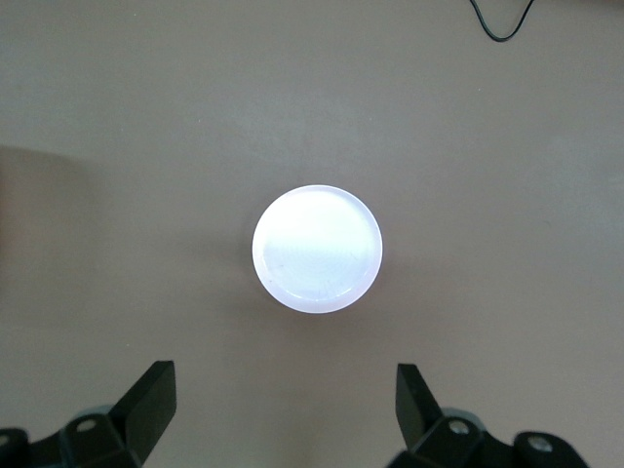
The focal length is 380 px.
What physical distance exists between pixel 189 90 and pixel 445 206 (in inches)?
15.76

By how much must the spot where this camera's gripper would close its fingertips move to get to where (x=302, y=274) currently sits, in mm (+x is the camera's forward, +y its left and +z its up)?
(391, 6, 3)

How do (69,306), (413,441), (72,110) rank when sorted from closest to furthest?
(413,441)
(72,110)
(69,306)

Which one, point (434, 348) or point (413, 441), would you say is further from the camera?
point (434, 348)

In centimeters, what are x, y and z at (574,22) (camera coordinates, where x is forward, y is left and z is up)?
(52.5, -36.5, 29.8)

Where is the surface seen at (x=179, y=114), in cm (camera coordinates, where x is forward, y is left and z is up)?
(52.8, 18.9, 17.0)

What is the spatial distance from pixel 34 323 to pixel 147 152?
0.31 metres

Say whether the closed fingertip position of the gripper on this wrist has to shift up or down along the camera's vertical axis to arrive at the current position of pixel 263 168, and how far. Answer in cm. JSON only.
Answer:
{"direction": "up", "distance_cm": 15.6}

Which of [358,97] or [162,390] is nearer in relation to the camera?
[162,390]

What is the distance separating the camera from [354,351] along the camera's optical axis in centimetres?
57.6

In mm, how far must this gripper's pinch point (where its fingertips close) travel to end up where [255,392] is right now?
462

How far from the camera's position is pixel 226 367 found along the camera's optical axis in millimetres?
574

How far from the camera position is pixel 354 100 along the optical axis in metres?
0.53

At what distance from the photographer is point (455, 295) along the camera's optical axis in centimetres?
57.0

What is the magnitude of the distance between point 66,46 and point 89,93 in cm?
6.7

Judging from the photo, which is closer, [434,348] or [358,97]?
[358,97]

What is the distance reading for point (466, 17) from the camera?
1.709 feet

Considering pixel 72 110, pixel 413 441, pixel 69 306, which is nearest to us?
pixel 413 441

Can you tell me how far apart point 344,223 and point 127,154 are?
325 mm

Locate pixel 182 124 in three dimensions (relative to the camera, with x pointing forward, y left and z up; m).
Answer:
(0.530, 0.186, 0.157)

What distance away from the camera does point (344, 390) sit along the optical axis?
58.3 cm

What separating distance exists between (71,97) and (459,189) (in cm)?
56.6

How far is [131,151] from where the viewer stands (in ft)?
1.75

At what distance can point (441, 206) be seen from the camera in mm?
552

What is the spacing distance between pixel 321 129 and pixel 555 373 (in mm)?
525

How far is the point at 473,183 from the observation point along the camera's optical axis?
0.55 metres

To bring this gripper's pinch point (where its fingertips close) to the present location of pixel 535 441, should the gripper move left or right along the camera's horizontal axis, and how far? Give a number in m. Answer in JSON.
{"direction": "right", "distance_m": 0.068}
